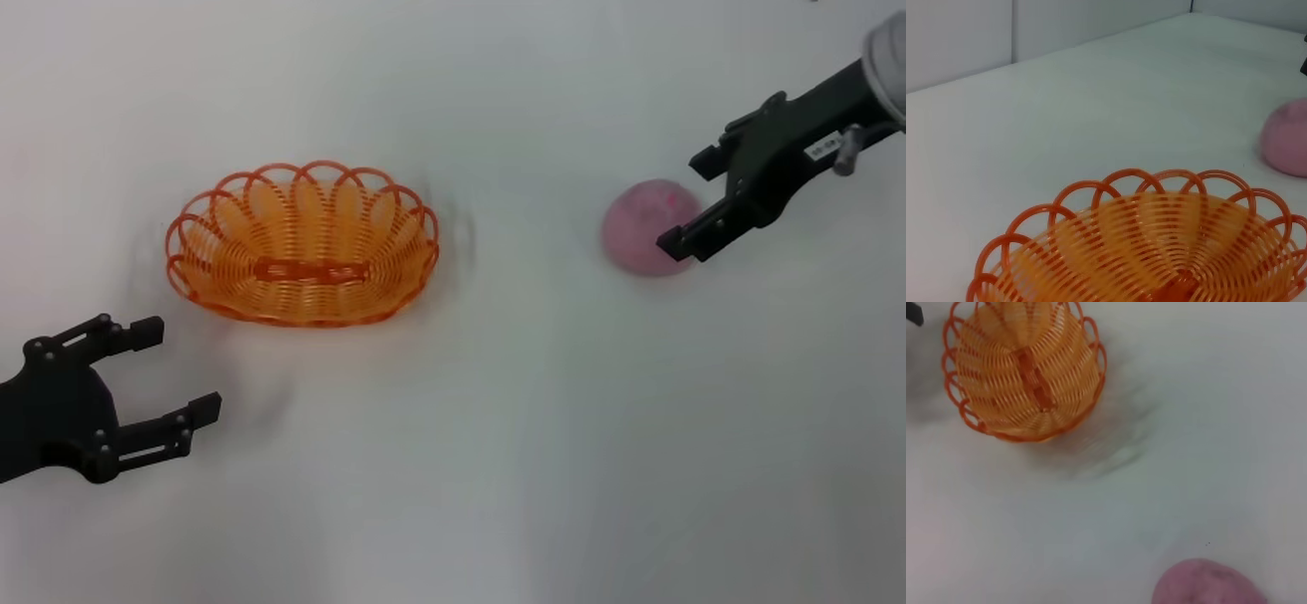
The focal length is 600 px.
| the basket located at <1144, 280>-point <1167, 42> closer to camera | The basket located at <1144, 280> |
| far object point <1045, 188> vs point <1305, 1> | Point <1305, 1> |
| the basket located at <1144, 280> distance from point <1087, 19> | 42.6 cm |
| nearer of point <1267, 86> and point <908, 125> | Point <908, 125> |
